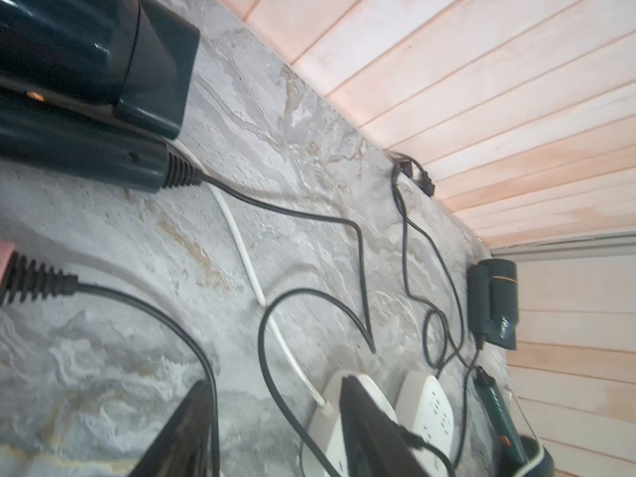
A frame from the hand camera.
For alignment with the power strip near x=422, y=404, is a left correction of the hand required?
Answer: nope
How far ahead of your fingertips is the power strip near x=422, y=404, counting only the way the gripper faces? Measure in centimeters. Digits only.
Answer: 14.4
